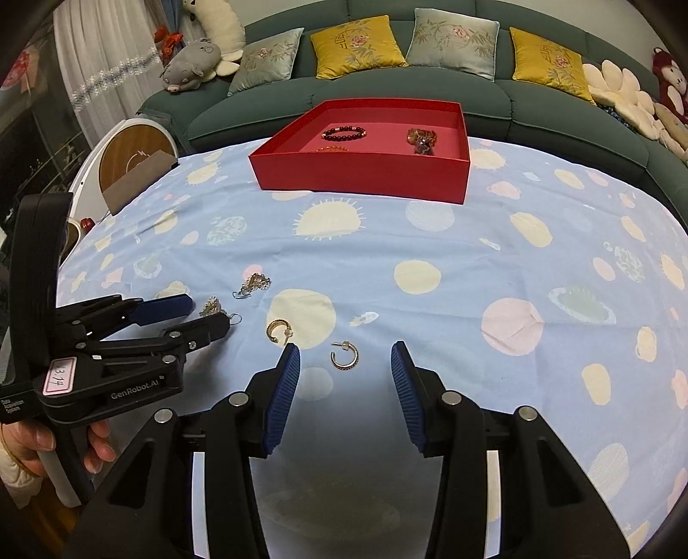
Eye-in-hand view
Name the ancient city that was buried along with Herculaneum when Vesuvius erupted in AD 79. Pompeii
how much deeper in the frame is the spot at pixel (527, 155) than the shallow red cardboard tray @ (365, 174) about 4.3 cm
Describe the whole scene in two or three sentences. A table covered with a light blue cloth printed with pale spots and planets holds a few pieces of jewellery, including gold-coloured hoops, and a red box with more jewellery inside. Black gripper jaws with blue pads reach in from the bottom, and a hand holds another gripper on the left. Behind the table is a green sofa with cushions and plush toys.
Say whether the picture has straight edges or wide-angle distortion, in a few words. Wide-angle, fisheye-like distortion
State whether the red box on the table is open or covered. The red box is open at the top.
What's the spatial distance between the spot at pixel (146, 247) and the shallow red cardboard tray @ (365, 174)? about 30.4 cm
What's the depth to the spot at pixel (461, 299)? about 17.2 cm
